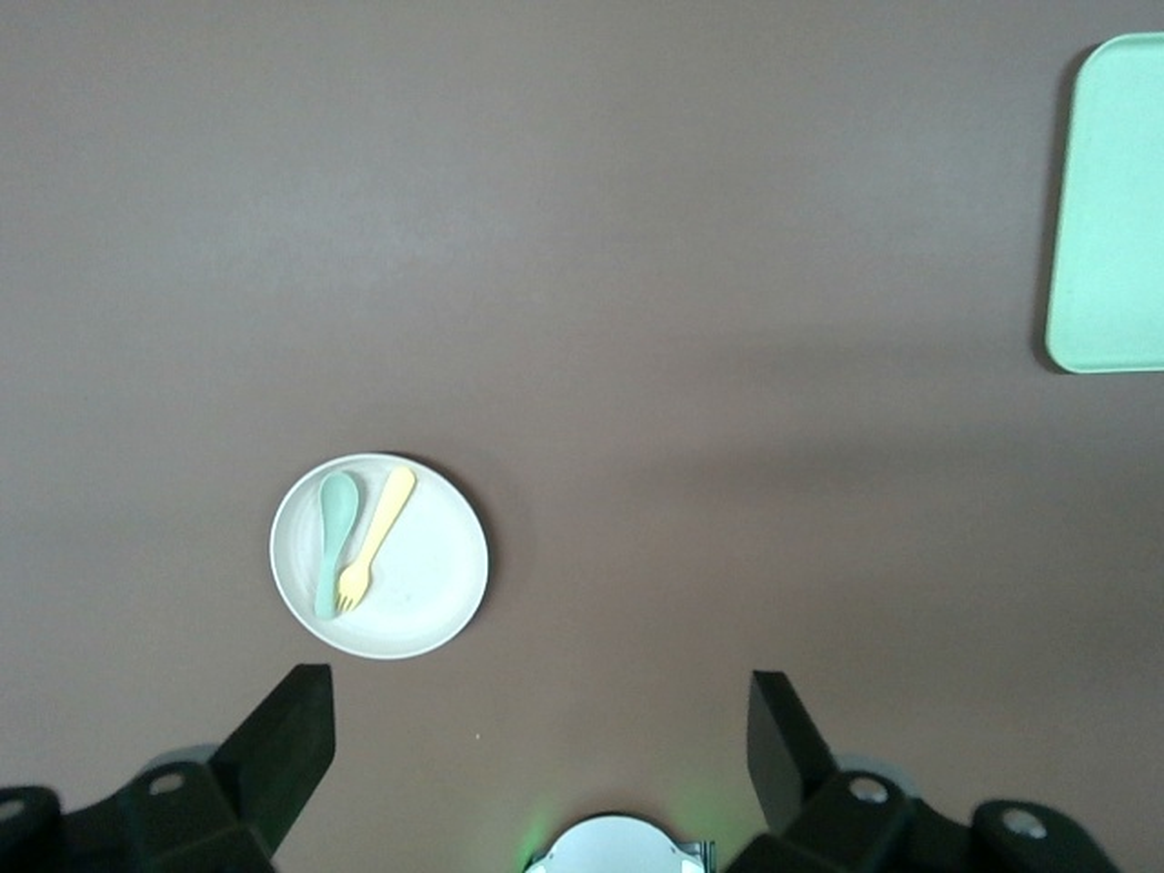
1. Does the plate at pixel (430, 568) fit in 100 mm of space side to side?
no
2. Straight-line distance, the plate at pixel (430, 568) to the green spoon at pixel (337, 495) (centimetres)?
10.8 cm
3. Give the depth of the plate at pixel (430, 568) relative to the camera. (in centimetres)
66.3 cm
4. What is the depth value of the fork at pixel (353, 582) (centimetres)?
65.7 cm
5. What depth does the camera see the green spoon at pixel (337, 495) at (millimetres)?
636 mm
